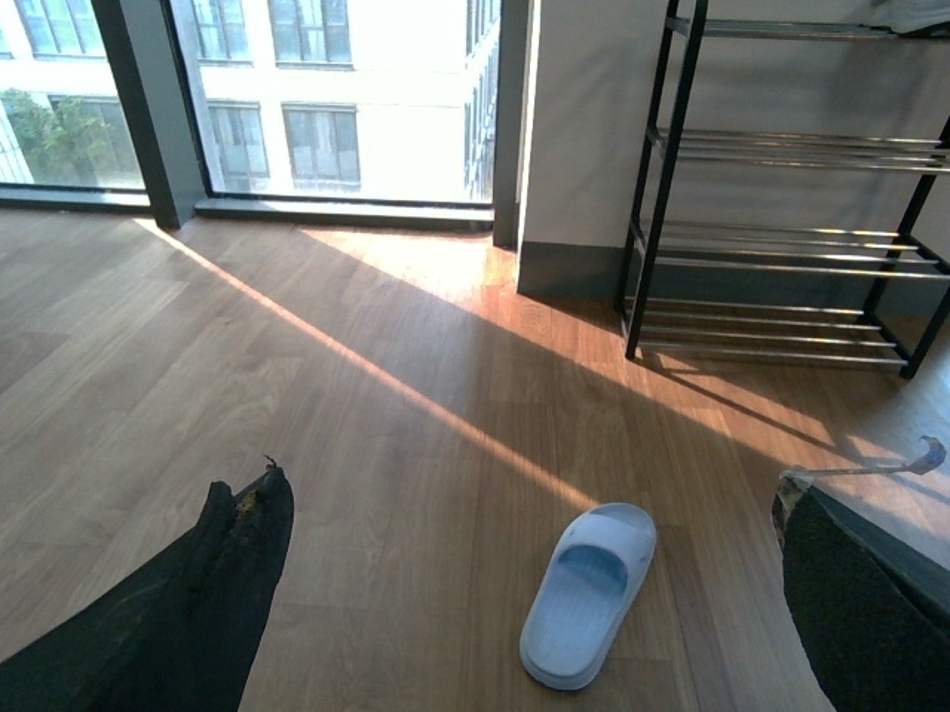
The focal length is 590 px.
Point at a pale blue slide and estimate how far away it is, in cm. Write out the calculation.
Position in the image: (601, 556)
Edges: (546, 573), (625, 612)
Apparent size = √((625 − 546)² + (612 − 573)²) = 88 px
Real size ≈ 8.8 cm
Distance from the camera = focal length × real size ÷ apparent size = 590 × 8.8 ÷ 88 = 59.0 cm
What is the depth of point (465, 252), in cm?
142.8
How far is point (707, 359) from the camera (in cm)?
103.3
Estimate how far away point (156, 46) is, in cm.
139.4
